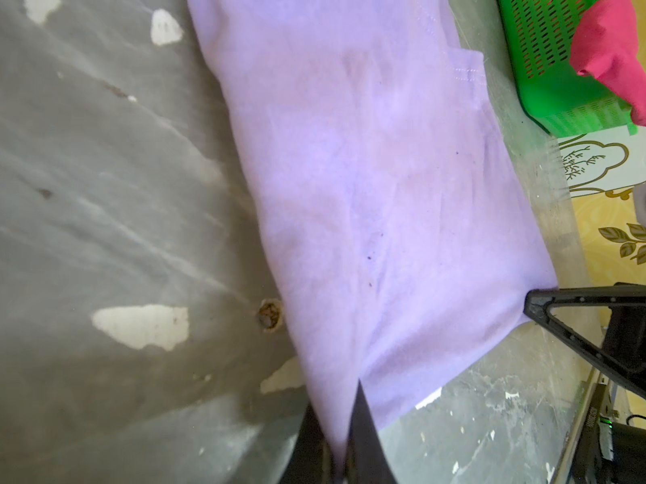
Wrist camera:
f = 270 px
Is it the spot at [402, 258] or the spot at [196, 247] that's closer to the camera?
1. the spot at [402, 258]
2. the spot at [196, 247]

2

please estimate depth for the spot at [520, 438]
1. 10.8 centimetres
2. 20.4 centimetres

2

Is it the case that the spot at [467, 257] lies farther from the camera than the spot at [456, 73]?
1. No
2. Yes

1

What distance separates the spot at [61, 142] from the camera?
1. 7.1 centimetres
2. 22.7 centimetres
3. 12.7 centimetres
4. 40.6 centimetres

1

